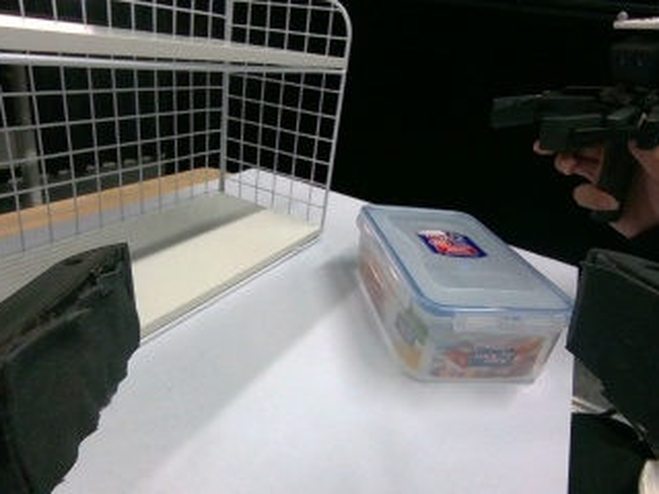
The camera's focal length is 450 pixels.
I'm wondering how far the point at (81, 36) is from the box near (456, 287). Give it in millimeters. 266 mm
Next: the point at (309, 299) or the box near (456, 287), which is closer to the camera? The box near (456, 287)
What is the depth value of the point at (614, 178), in millimeters? 387 mm
Camera distance of the point at (497, 243), in millimeters? 396 mm
need distance the point at (497, 243) to the point at (614, 178)
Give it in millimeters. 111 mm
From where this photo was taken, how far away is the point at (548, 311), in millimeters? 303 mm
Check whether the point at (81, 36) lies at a greater depth than the point at (657, 124). Yes or no? No
Give the depth of the point at (283, 359) relative to the camera. Give it in millimeters. 323 mm
